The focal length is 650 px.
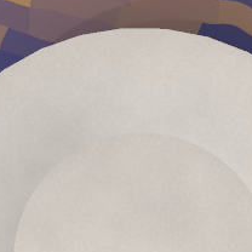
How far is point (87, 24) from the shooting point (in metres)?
0.207

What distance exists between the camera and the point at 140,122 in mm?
203

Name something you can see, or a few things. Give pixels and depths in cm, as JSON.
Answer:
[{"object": "plate", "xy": [143, 217], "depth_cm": 20.7}]

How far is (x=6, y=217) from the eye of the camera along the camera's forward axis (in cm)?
20.8

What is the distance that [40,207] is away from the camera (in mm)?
209

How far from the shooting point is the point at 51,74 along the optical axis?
19.6 cm

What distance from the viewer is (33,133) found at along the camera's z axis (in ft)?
0.659

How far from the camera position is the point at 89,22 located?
20.7 centimetres
